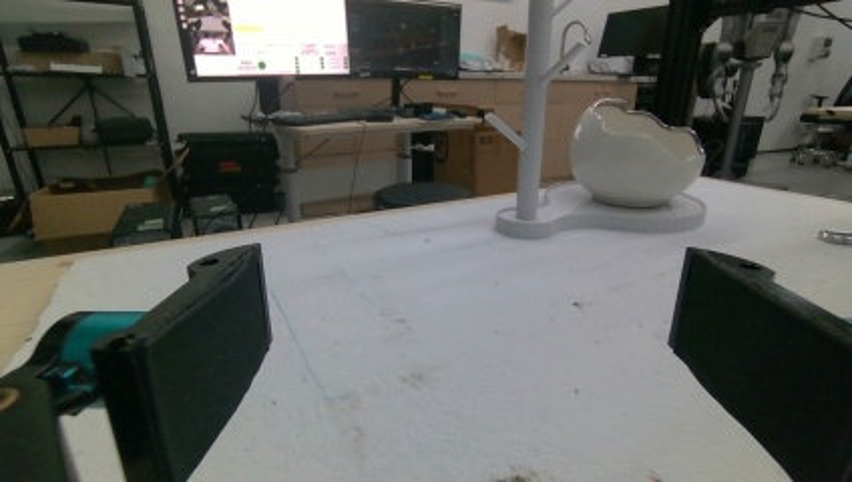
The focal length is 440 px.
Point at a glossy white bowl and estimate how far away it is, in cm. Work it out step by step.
Position in the image: (637, 157)
Endpoints: (575, 134), (687, 183)
Size in the image = sqrt((687 - 575)^2 + (183 - 134)^2) = 122 px
True size ≈ 11.9 cm
Distance = focal length * true size / size in the image = 440 * 11.9 / 122 = 42.9 cm
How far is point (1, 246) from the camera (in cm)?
217.8
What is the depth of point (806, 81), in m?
4.451
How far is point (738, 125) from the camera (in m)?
3.364
